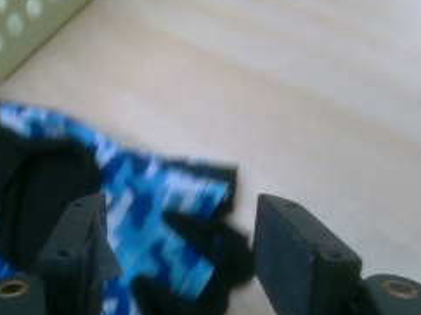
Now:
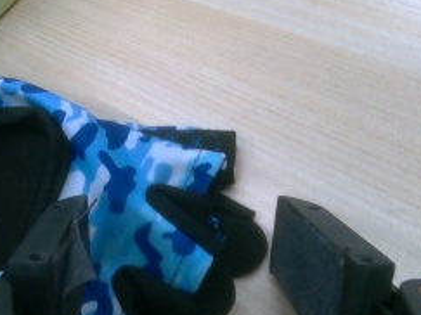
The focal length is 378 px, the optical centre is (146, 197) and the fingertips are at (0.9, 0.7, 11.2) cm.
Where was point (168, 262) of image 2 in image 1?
[176, 272]
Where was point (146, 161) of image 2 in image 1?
[163, 188]
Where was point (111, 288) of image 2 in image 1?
[129, 291]
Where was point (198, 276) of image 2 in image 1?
[200, 285]
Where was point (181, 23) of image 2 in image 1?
[197, 66]
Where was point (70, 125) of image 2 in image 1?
[101, 158]
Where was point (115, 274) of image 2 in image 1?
[132, 280]
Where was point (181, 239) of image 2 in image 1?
[188, 254]
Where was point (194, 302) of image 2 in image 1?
[196, 306]
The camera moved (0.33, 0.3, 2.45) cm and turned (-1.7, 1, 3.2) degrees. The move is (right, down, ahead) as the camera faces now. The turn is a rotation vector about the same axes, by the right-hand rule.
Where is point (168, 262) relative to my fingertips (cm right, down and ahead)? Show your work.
In image 1: (176, 272)
Lens distortion: small
Corrected for the turn = (176, 272) rotated by (1.7, -1, -3.2) degrees = (173, 259)
Shift in x = 173 - 168 = 5 px, too small to triangulate
Depth ≈ 10.8 cm
Right of the camera = (x - centre x) · depth / focal length = (168 - 146) · 10.8 / 378 = 0.6 cm
Down from the camera = (y - centre y) · depth / focal length = (262 - 197) · 10.8 / 378 = 1.9 cm
From the fingertips = (right, down, depth) - fingertips = (0.6, 1.9, 10.8) - (0.9, 0.7, 11.2) = (-0.3, 1.2, -0.4) cm
Between the fingers? maybe
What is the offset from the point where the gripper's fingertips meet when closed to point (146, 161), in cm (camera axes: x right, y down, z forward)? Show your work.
In image 1: (163, 188)
Lens distortion: small
Corrected for the turn = (163, 188) rotated by (1.7, -1, -3.2) degrees = (156, 176)
Shift in y = 176 - 161 = 15 px
Pixels from centre = 176 - 197 = -21 px
Depth = (focal length · move down - pixels from centre · move ahead) / shift = (378 · 0.3 - (-21) · 2.45) / 15 = (113.4 - (-51.45)) / 15 = 164.85 / 15 = 11.0 cm
Right of the camera = (x - centre x) · depth / focal length = (146 - 146) · 11.0 / 378 = 0.0 cm
Down from the camera = (y - centre y) · depth / focal length = (161 - 197) · 11.0 / 378 = -1.0 cm
From the fingertips = (right, down, depth) - fingertips = (0.0, -1.0, 11.0) - (0.9, 0.7, 11.2) = (-0.9, -1.7, -0.2) cm
Between the fingers? maybe
